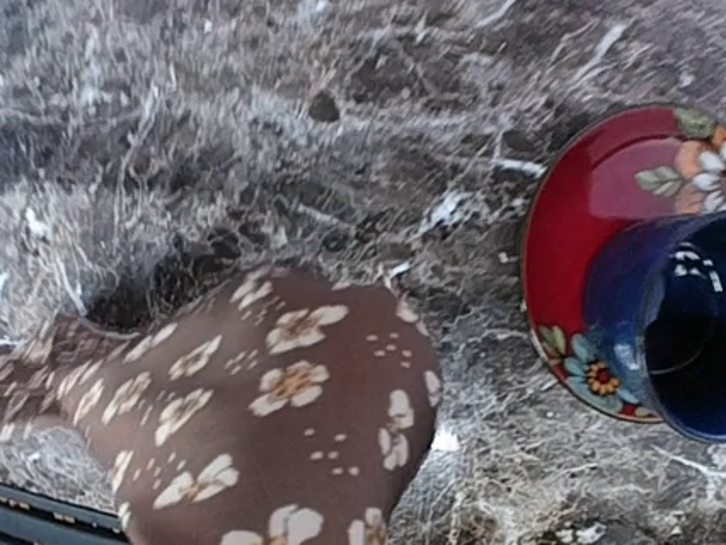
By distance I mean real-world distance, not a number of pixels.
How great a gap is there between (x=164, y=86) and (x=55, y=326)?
0.15 m

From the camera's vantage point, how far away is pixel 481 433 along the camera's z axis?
0.954ft

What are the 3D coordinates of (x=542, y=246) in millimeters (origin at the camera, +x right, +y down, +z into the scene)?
(84, -13, 265)

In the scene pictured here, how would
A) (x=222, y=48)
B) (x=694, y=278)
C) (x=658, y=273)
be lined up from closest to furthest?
1. (x=658, y=273)
2. (x=694, y=278)
3. (x=222, y=48)

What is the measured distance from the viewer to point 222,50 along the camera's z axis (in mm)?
283

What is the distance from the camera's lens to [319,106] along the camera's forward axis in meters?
0.28

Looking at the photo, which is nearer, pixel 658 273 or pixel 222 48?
pixel 658 273

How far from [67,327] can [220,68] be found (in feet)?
0.54

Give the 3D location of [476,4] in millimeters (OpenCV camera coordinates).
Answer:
(59, -137, 274)

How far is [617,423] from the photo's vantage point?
286 millimetres

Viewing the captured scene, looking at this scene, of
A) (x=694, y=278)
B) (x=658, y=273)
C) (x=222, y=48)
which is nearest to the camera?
(x=658, y=273)

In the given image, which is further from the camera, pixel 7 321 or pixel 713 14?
pixel 7 321

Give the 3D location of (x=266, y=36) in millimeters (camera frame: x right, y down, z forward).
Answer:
(-49, -122, 281)

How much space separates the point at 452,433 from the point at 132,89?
0.25 m

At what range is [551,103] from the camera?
0.904 feet

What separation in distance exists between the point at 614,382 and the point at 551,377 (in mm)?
33

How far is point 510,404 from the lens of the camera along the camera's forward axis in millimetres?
289

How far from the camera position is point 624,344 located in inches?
8.16

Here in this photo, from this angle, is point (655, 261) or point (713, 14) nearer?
point (655, 261)

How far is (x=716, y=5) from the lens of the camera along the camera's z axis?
0.26 meters

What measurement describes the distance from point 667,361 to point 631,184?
0.298 feet

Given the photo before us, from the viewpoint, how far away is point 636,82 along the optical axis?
27.2 cm

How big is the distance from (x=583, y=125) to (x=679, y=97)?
6.0cm
